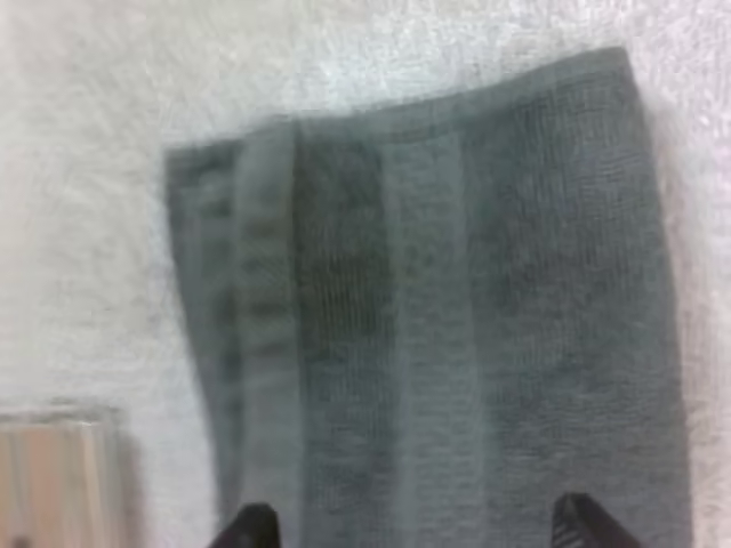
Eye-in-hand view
the spot at column 345, row 30 camera depth - 7.0 inches
distant one of the spot at column 200, row 453, the spot at column 581, row 267 - the spot at column 200, row 453
the folded towel at column 457, row 320 camera range - 5.0 inches
the spot at column 25, row 304 camera depth - 7.7 inches
foreground pick, the spot at column 514, row 530 vs the spot at column 3, row 212 - the spot at column 514, row 530
the spot at column 580, row 300 depth value - 4.9 inches
